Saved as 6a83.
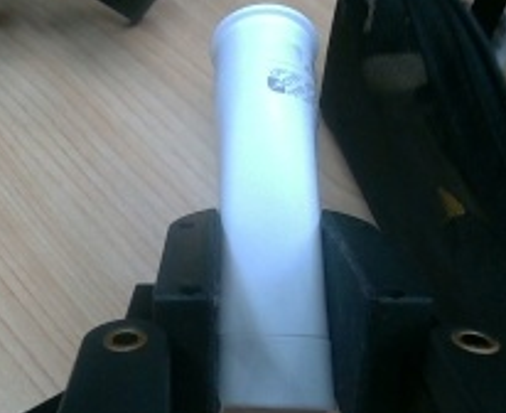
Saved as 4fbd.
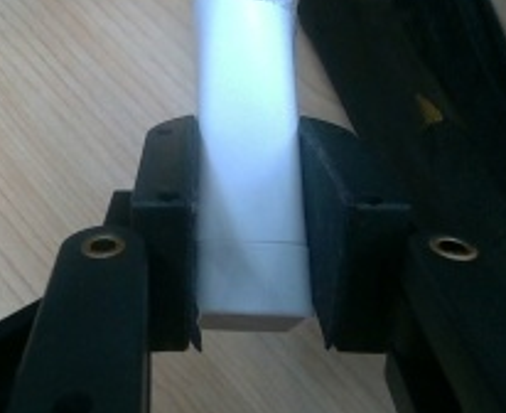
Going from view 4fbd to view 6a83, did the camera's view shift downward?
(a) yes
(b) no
b
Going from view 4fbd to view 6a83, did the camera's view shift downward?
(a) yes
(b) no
b
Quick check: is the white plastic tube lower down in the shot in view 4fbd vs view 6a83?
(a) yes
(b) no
b
